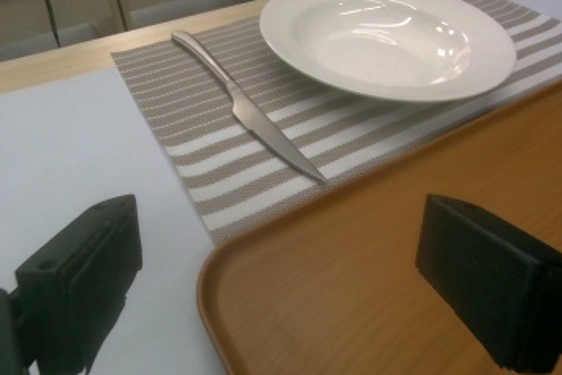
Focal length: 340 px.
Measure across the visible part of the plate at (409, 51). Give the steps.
Real size: about 19.4 cm
Edges: (274, 50), (515, 50)
Size in the image = 515 - 274 = 241 px
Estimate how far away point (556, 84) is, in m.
0.281
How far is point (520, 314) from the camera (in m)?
0.066
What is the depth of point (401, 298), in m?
0.178
